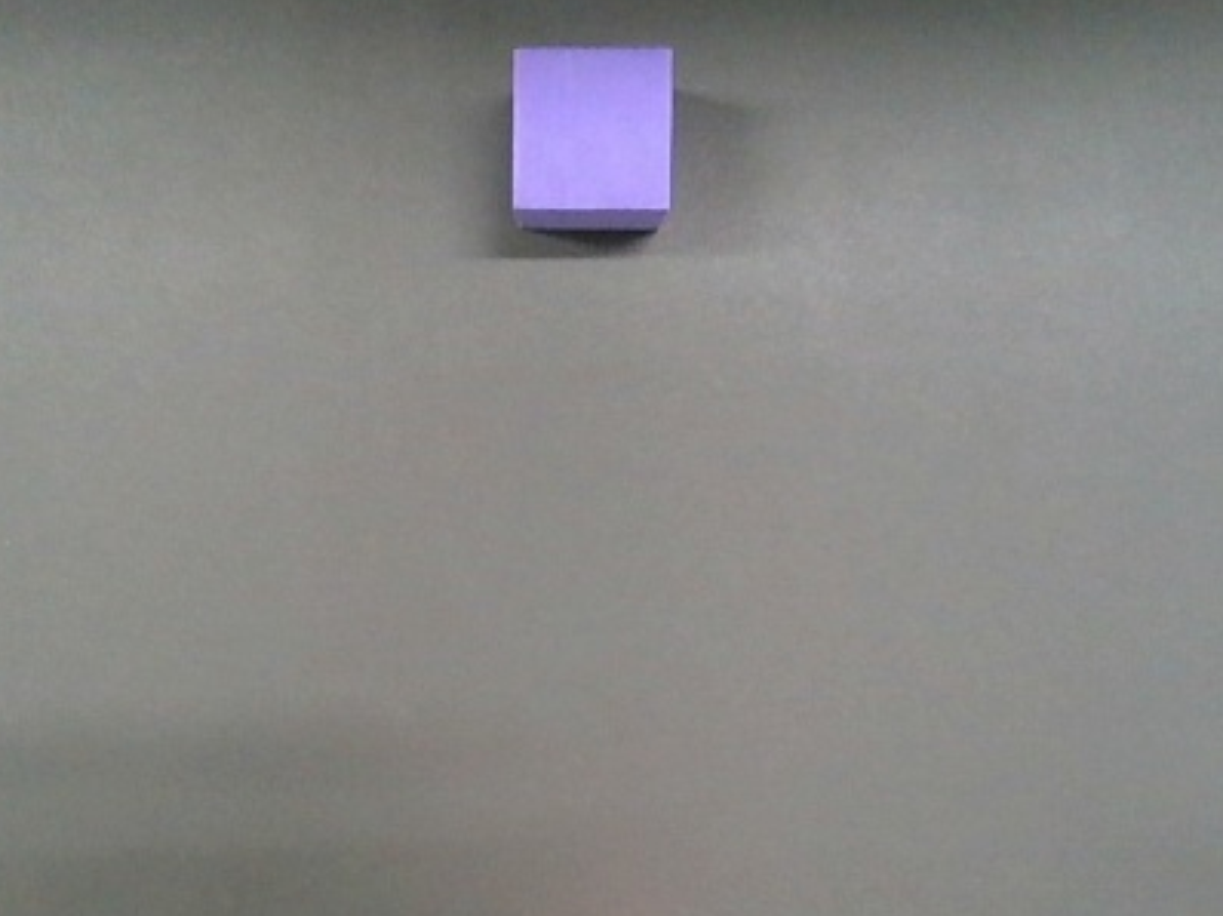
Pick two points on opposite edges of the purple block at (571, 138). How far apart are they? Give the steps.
True size ~ 6.1 cm
Endpoints: (514, 138), (671, 138)
Size in pixels = 671 - 514 = 157 px
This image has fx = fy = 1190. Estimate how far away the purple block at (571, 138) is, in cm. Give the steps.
Depth = focal length * true size / size in pixels = 1190 * 6.1 / 157 = 46.2 cm
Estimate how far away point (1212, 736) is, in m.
0.55
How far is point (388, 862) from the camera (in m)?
0.57
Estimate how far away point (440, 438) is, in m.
0.54
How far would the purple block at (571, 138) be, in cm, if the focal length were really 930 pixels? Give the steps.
Depth = focal length * true size / size in pixels = 930 * 6.1 / 157 = 36.1 cm
